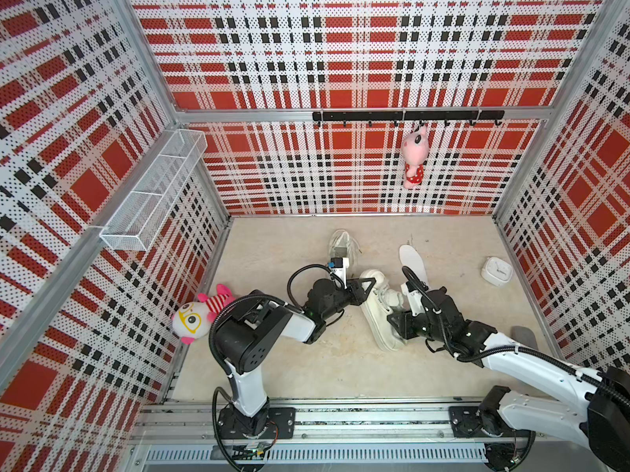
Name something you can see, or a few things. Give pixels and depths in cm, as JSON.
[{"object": "pink hanging plush toy", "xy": [414, 147], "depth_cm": 91.4}, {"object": "white wire mesh basket", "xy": [134, 224], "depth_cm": 69.9}, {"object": "aluminium base rail", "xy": [324, 438], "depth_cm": 74.1}, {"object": "black hook rail", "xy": [393, 115], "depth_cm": 90.2}]
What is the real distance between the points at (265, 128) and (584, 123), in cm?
96.5
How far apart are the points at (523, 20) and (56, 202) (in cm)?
114.6
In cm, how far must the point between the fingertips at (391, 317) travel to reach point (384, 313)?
2.5
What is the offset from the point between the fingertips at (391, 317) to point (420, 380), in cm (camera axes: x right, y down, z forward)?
8.3, 18.1, 0.0
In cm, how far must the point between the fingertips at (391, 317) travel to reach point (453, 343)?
23.6
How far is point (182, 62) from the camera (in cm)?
81.2
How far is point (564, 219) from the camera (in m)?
0.899
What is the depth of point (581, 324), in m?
0.835
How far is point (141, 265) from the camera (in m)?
0.787
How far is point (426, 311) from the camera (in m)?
0.644
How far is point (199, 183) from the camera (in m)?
1.091
